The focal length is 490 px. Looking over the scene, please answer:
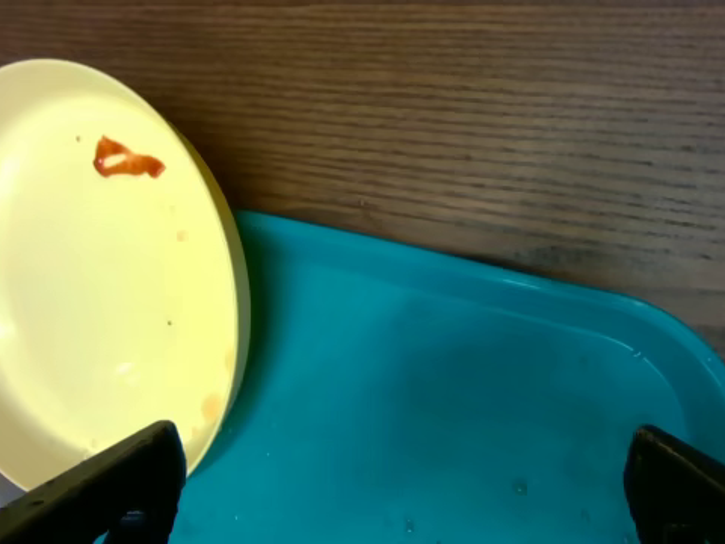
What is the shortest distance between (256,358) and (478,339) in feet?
0.304

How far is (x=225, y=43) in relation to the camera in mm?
217

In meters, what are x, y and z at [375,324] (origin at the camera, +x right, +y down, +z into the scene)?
(0.005, 0.020, 0.187)

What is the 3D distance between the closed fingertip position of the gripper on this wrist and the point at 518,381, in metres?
0.085

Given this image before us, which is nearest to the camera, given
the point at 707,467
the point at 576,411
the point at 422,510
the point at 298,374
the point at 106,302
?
the point at 707,467

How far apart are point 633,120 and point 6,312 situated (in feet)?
0.951

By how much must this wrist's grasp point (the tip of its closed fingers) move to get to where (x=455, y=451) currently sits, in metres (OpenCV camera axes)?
(0.026, 0.030, 0.080)

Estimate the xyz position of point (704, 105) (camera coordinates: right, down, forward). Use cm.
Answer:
(10.8, -5.3, 14.5)

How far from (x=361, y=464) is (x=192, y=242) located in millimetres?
110

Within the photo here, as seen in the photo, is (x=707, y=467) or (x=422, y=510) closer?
(x=707, y=467)

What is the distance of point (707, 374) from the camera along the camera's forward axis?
13.2 cm

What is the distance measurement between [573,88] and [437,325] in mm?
95

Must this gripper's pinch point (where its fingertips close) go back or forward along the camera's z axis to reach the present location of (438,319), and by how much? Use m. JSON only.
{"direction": "forward", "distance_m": 0.082}

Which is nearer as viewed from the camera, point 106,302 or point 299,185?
point 299,185

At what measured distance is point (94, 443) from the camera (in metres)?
0.233

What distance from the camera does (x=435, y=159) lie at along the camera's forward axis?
0.180 m

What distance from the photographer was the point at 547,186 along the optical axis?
16.4 centimetres

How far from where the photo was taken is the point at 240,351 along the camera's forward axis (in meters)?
0.189

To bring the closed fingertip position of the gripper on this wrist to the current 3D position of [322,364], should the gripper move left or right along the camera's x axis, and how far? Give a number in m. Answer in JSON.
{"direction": "left", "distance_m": 0.023}

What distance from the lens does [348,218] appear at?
0.195 m

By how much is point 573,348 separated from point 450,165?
0.254 ft

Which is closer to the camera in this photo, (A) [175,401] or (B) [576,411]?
(B) [576,411]

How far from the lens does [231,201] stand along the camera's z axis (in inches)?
8.51

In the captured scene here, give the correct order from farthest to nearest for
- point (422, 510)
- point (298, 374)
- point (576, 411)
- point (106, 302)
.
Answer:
point (106, 302) → point (298, 374) → point (422, 510) → point (576, 411)

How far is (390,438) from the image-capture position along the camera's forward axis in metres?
0.184

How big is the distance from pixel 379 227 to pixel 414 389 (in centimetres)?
6.2

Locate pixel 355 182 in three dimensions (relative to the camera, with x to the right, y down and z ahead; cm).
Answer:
(-0.2, -3.5, 19.3)
